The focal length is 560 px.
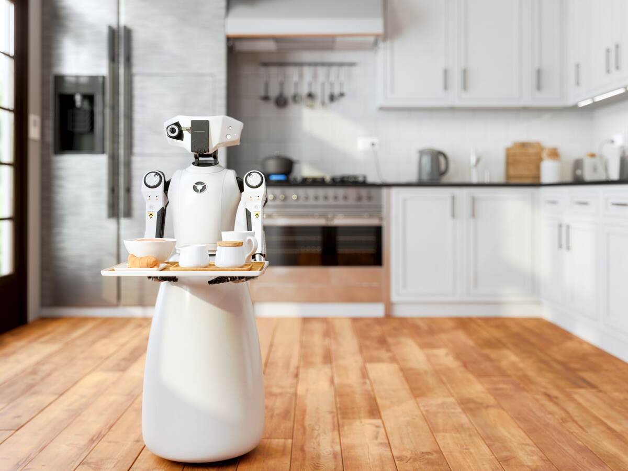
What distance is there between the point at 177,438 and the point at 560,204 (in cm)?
298

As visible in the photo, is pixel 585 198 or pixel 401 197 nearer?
pixel 585 198

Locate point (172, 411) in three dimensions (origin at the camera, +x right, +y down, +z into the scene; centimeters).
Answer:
(-43, 54, 173)

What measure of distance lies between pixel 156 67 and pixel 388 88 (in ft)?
5.67

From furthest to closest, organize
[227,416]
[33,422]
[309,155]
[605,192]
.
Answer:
[309,155]
[605,192]
[33,422]
[227,416]

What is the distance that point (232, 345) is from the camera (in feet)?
5.75

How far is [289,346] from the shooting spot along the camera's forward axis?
3266 mm

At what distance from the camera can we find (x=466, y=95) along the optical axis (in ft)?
14.2

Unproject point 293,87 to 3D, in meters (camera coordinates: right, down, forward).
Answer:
(-0.17, -1.23, 4.68)

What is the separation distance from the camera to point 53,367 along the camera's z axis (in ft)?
9.17

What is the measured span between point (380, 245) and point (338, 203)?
0.43 meters

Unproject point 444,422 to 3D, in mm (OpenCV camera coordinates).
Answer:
(491, 705, 2121)

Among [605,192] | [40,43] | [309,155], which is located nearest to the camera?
[605,192]

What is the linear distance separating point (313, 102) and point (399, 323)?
1.99 meters

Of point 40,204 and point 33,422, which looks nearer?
point 33,422

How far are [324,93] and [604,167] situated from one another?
224 cm

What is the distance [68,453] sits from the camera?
1843 mm

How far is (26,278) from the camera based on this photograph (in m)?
3.80

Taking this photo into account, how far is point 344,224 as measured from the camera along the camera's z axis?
407 centimetres

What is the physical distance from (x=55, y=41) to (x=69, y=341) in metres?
2.11

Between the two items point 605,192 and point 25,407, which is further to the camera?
point 605,192

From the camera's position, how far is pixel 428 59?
4.28 m

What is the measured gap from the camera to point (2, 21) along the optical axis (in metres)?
3.52
